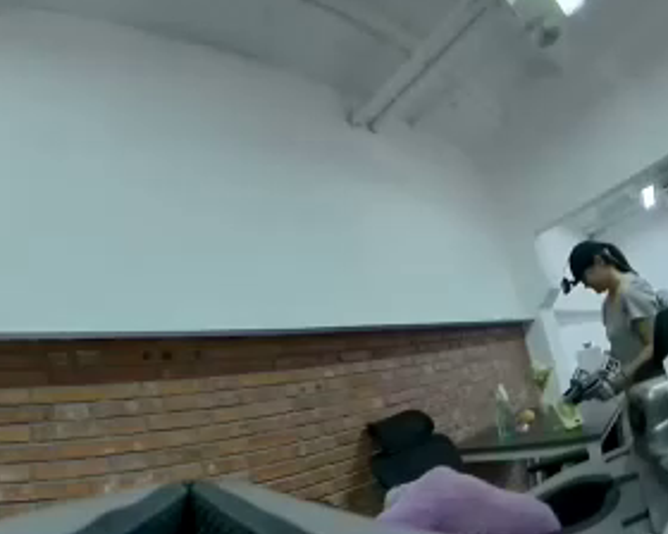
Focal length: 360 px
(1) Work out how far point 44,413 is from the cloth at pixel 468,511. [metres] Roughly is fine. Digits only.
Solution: 1.09
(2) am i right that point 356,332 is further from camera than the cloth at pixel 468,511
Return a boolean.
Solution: True
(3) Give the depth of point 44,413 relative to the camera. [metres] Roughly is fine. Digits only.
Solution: 0.73
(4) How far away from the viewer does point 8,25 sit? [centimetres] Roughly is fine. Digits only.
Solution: 101
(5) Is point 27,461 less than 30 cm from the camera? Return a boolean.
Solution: False
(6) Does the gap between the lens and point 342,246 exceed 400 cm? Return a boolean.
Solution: False
